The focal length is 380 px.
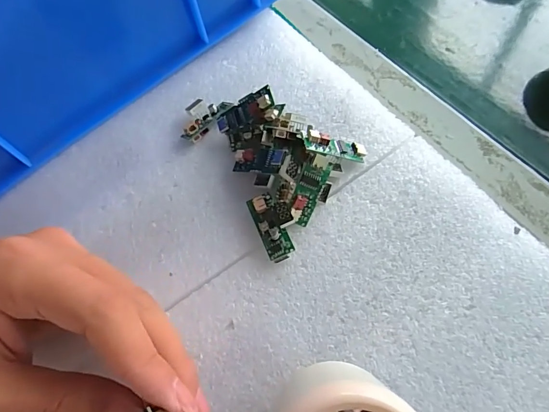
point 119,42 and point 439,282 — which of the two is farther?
point 119,42

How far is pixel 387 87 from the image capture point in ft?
0.963

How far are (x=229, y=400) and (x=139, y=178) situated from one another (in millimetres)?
136

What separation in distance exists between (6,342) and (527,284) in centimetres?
23.1

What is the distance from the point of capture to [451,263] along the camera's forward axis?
0.196 m

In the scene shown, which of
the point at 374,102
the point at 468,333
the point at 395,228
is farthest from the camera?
the point at 374,102

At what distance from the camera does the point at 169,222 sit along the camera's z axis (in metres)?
0.220

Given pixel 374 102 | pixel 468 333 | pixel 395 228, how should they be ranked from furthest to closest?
pixel 374 102
pixel 395 228
pixel 468 333

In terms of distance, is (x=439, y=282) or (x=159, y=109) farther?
(x=159, y=109)

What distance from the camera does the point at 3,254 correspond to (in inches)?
5.44

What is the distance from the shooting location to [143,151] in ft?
0.800

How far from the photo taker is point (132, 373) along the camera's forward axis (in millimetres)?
130

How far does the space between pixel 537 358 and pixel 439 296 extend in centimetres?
4.7

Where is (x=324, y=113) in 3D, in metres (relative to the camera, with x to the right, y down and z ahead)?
(0.032, -0.059, 0.243)

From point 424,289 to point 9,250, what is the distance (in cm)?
18.2

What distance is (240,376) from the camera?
180mm

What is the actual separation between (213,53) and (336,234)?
0.165 meters

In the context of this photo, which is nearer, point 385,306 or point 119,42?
point 385,306

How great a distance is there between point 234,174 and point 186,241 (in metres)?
0.049

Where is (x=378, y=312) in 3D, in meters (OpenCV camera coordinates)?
(0.051, 0.053, 0.188)

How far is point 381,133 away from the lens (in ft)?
0.760

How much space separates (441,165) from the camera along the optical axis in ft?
0.714

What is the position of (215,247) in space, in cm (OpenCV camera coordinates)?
(-3.2, 2.3, 21.0)
